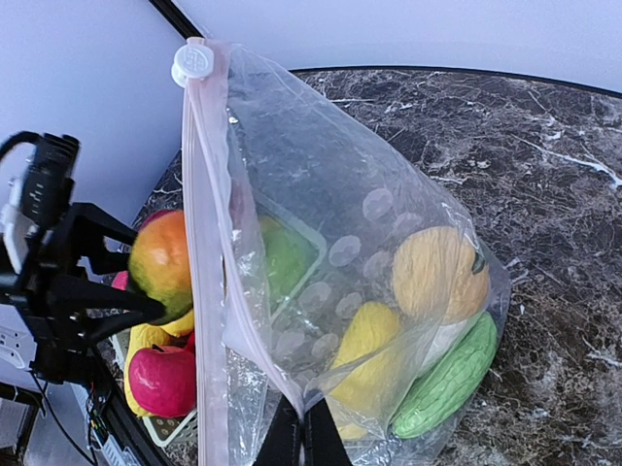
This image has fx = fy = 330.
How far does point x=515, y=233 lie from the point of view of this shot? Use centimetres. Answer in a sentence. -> Measured from the camera, point x=515, y=233 is 29.8 cm away.
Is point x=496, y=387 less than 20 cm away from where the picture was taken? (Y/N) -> N
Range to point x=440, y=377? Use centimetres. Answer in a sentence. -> From the lens, point x=440, y=377 is about 23.6 cm away.
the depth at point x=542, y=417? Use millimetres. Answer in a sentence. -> Point x=542, y=417 is at a depth of 209 mm.
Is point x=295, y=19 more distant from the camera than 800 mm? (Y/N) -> N
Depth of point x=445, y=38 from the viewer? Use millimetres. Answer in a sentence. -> The estimated depth of point x=445, y=38 from the camera is 420 mm.
